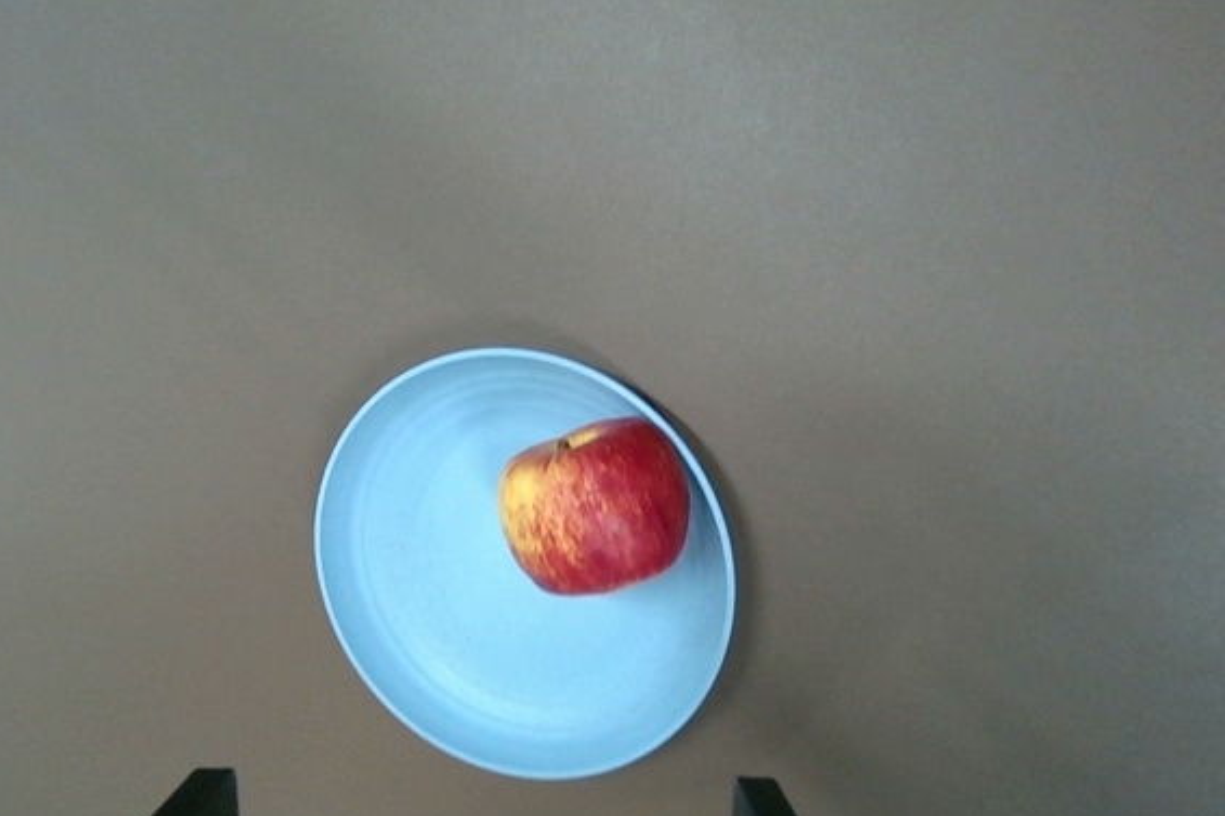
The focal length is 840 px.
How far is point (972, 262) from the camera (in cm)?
30.3
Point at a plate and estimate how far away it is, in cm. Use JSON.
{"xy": [446, 630], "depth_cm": 41.2}
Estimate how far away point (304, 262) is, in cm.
39.9
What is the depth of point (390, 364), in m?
0.396
